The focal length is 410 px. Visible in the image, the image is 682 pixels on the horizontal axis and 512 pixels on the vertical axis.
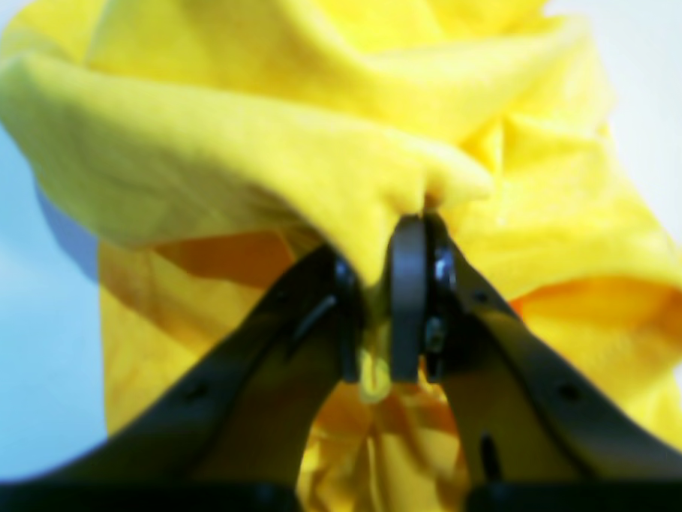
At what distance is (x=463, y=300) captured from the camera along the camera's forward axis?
83mm

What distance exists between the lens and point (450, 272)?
9.1 centimetres

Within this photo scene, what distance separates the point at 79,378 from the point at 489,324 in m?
0.150

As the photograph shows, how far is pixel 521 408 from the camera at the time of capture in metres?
0.061

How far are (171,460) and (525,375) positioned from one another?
0.051 meters

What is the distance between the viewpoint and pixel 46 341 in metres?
0.159

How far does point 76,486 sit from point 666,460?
67mm

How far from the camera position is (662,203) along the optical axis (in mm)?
197

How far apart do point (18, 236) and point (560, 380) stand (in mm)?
192

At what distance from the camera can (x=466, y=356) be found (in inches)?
3.26

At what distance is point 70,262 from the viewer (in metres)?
0.167

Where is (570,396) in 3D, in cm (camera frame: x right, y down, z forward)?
(3.5, 2.2, 5.9)

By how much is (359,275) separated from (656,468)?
65mm

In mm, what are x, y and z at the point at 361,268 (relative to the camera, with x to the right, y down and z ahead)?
(5, 3, 96)

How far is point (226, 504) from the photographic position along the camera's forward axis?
4.1 centimetres

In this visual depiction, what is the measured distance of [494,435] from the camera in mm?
71

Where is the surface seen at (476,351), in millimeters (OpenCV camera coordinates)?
(27, 19, 78)
